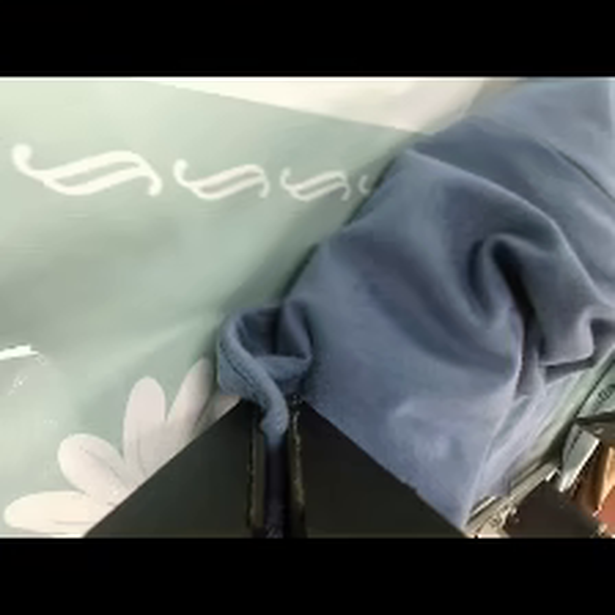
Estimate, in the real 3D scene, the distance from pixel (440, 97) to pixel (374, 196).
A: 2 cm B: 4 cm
B
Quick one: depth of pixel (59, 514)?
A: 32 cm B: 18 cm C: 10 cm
B
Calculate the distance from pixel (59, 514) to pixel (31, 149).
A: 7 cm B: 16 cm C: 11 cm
C
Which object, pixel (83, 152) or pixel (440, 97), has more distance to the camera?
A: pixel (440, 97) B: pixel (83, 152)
A
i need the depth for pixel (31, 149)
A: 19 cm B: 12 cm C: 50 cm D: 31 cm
B
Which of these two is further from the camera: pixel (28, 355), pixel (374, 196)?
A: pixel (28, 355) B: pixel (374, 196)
B
